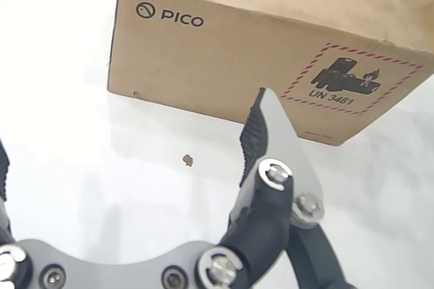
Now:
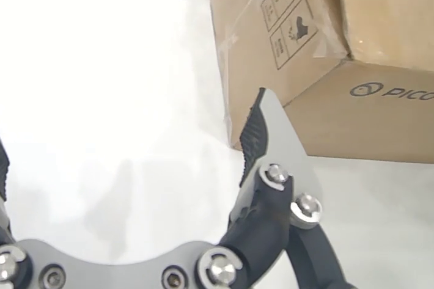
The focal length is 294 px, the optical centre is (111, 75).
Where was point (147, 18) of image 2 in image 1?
[67, 42]
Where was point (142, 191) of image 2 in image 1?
[65, 183]
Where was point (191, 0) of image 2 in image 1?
[106, 24]
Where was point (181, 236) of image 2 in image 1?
[101, 217]
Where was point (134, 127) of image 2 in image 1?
[57, 131]
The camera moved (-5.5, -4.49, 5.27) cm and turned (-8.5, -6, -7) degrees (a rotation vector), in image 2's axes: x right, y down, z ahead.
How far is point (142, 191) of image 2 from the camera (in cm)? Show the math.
In image 1: (65, 183)
Lens distortion: small
Without the rotation = (65, 183) rotated by (8.5, 6, 7) degrees = (88, 131)
Disparity in y = 131 - 191 = -60 px
Pixels from centre = 131 - 75 = 56 px
Depth = (focal length * move down - pixels from centre * move ahead) / disparity = (294 * (-4.49) - 56 * 5.27) / (-60) = (-1320.06 - 295.12) / (-60) = -1615.18 / (-60) = 26.9 cm
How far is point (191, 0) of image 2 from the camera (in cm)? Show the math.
In image 1: (106, 24)
Lens distortion: small
Without the rotation = (106, 24) rotated by (8.5, 6, 7) degrees = (147, -21)
Disparity in x = 147 - 191 = -44 px
Pixels from centre = 147 - 111 = 36 px
Depth = (focal length * move right - pixels from centre * move ahead) / disparity = (294 * (-5.5) - 36 * 5.27) / (-44) = (-1617 - 189.72) / (-44) = -1806.72 / (-44) = 41.1 cm
